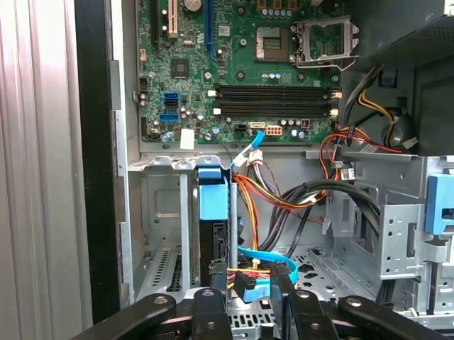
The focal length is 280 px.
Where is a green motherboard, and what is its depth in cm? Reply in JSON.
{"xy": [220, 78], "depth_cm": 33.4}
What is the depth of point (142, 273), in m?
0.276
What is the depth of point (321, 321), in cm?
8.7
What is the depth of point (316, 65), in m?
0.340
